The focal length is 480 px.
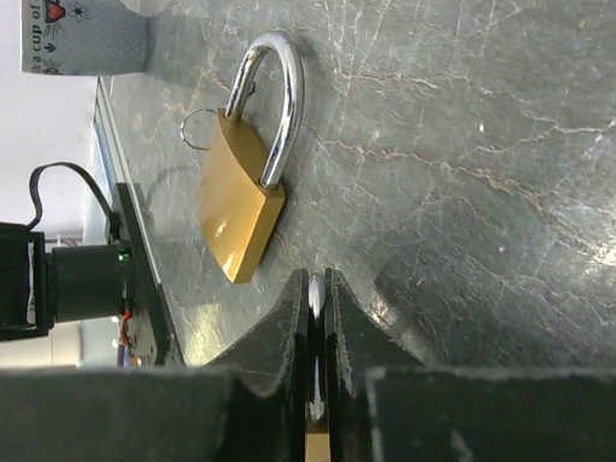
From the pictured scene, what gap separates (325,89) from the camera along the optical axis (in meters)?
0.168

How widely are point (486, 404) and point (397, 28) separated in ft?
0.408

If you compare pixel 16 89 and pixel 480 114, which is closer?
pixel 480 114

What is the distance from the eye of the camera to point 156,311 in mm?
368

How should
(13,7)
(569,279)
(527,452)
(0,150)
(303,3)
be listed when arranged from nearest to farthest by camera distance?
(527,452) → (569,279) → (303,3) → (13,7) → (0,150)

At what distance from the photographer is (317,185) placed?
175 millimetres

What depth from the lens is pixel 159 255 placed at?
37.4 cm

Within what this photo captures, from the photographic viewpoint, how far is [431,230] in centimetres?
12.7

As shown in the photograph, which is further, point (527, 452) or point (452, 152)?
point (452, 152)

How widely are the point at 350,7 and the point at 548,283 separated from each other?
10.8 centimetres

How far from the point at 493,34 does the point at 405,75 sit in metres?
0.030

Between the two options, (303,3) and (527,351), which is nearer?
(527,351)

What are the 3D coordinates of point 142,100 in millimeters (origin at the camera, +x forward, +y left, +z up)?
(408, 141, 112)

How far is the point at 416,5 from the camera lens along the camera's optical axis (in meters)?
0.128

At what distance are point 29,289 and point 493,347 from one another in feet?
1.144

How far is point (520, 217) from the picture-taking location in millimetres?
104

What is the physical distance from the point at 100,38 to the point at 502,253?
1.176 feet

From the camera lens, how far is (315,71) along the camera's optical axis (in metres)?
0.174

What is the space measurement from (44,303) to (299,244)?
270 millimetres

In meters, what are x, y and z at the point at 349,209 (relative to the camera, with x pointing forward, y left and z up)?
(0.159, -0.014, 0.007)

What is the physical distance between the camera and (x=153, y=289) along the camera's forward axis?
38.1 cm

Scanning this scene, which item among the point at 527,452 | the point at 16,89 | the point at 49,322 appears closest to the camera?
the point at 527,452

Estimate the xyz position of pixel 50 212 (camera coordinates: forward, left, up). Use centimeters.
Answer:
(71.9, 38.4, 2.8)
